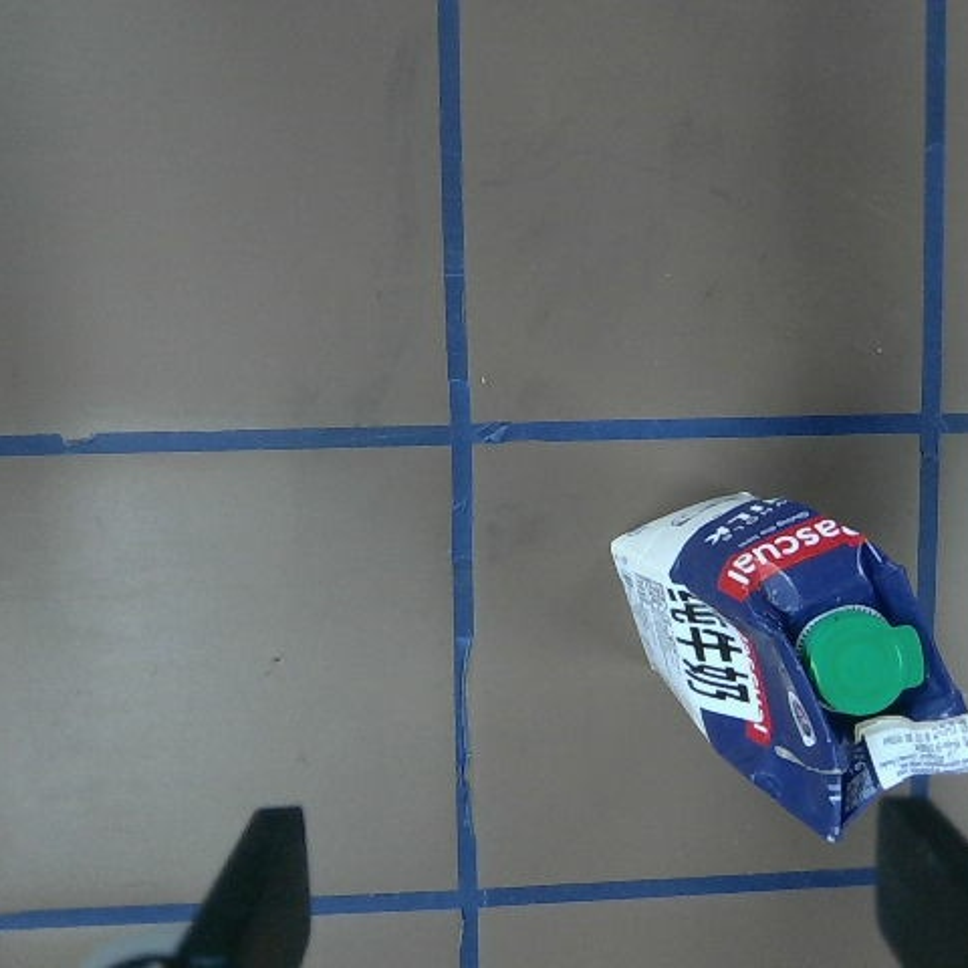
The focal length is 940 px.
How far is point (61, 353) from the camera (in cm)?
44.5
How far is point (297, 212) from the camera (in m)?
0.445
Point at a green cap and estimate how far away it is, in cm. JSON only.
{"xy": [864, 660], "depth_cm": 28.6}
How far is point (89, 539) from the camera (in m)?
0.455
